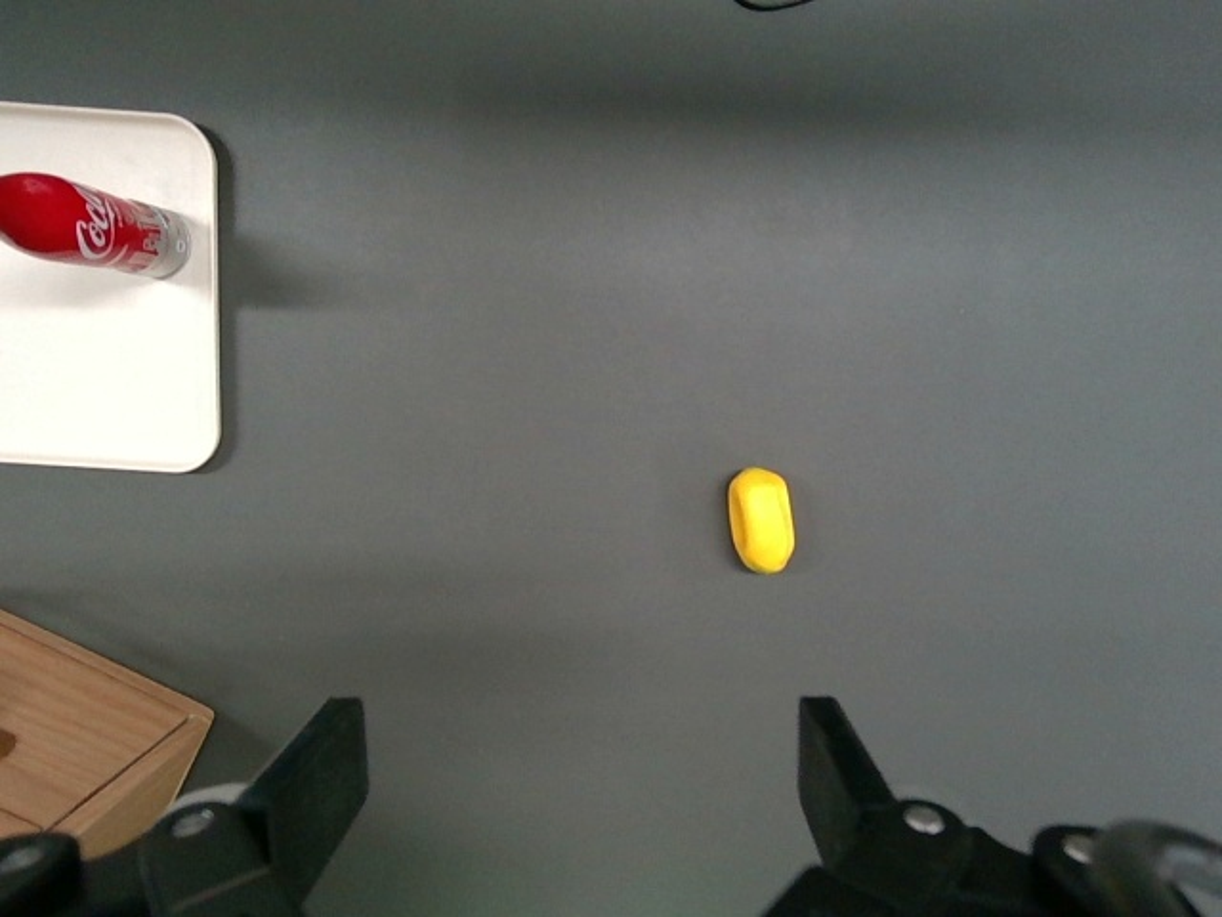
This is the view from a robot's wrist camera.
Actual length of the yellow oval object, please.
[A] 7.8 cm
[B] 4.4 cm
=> [A] 7.8 cm
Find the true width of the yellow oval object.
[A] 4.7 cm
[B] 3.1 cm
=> [A] 4.7 cm
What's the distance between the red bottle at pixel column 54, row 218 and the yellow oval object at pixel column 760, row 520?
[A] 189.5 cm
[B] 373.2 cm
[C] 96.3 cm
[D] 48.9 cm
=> [D] 48.9 cm
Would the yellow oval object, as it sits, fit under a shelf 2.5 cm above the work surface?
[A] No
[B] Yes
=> [A] No
